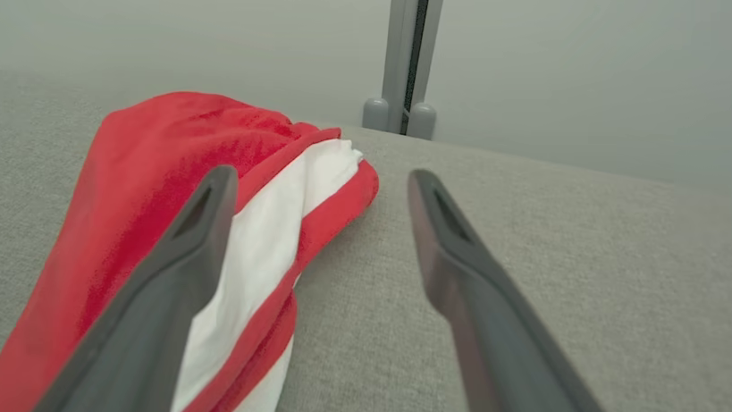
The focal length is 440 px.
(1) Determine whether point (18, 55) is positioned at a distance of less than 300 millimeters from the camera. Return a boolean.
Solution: False
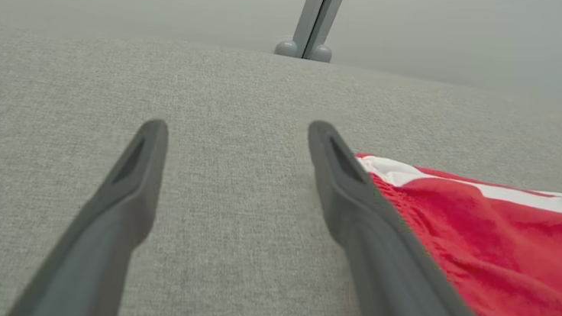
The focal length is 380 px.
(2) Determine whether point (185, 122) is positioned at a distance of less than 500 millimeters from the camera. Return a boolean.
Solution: True
